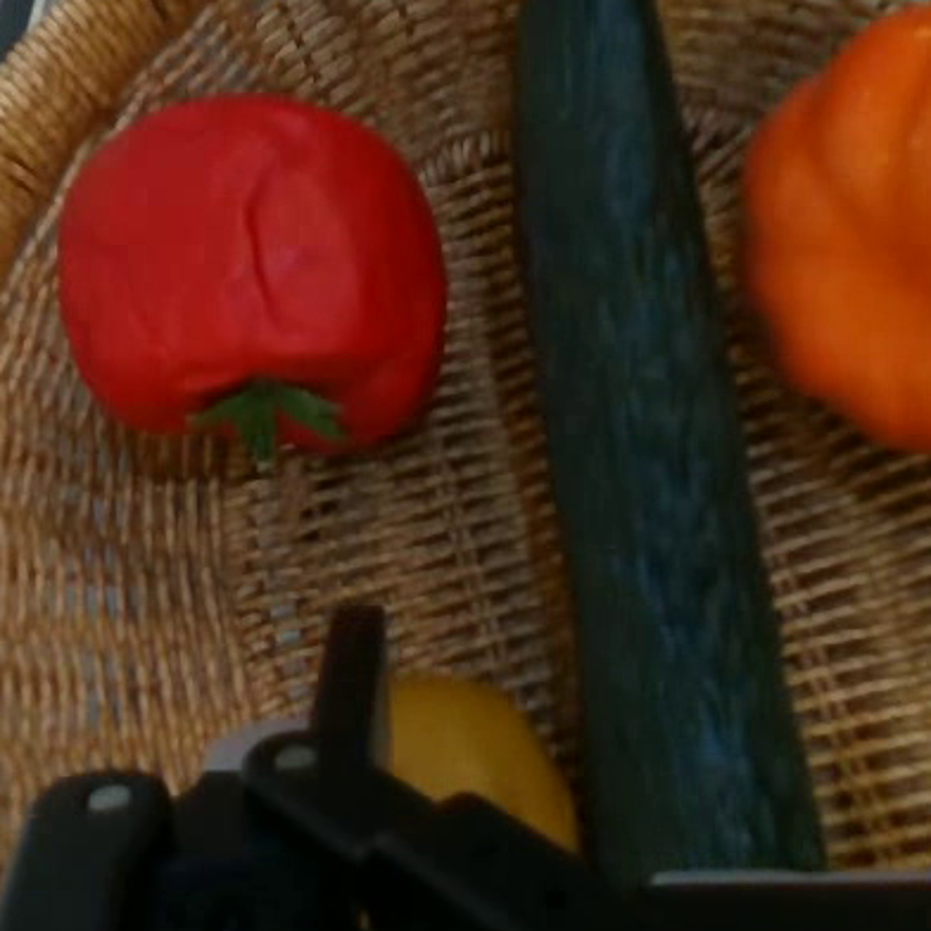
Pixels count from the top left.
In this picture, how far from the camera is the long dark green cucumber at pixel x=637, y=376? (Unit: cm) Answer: 24.9 centimetres.
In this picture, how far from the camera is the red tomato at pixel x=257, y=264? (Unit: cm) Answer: 26.5 centimetres.
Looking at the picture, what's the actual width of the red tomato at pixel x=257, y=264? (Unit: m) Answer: 0.075 metres.
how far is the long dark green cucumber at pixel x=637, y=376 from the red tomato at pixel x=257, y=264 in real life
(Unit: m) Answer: 0.073 metres.
